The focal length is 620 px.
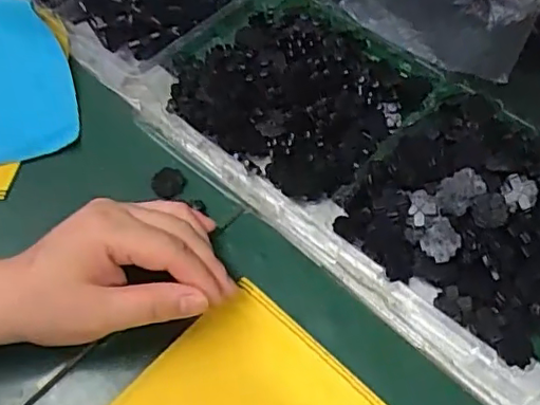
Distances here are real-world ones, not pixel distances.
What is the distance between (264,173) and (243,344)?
0.121 meters

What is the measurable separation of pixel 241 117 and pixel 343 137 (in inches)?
2.87

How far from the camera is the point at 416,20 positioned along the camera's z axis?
1.604 ft

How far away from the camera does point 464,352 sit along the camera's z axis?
0.358m

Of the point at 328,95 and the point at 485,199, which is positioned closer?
the point at 485,199

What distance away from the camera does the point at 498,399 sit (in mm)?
349

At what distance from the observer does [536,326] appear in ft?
1.154

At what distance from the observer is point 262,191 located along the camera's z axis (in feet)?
1.382

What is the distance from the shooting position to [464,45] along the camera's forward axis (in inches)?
18.18

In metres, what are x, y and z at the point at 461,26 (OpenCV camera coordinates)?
(0.151, -0.139, 0.472)

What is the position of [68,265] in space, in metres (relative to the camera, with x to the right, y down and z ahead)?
(-0.105, 0.033, 0.338)

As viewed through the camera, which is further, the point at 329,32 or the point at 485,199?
the point at 329,32

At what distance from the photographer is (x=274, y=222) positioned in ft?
1.349

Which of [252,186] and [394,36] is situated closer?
[252,186]

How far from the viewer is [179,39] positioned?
1.605 feet

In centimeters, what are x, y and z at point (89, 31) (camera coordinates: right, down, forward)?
(-14.0, -13.4, 49.2)

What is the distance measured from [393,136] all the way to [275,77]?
9.3 centimetres

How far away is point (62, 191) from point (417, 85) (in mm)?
273

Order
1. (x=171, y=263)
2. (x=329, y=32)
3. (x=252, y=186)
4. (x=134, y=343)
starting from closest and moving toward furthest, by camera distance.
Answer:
1. (x=171, y=263)
2. (x=134, y=343)
3. (x=252, y=186)
4. (x=329, y=32)

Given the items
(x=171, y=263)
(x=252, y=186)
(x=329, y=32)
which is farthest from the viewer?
(x=329, y=32)

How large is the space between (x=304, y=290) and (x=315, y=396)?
6.9 cm

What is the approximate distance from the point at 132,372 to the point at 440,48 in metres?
0.319

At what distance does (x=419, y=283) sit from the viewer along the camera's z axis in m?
0.374
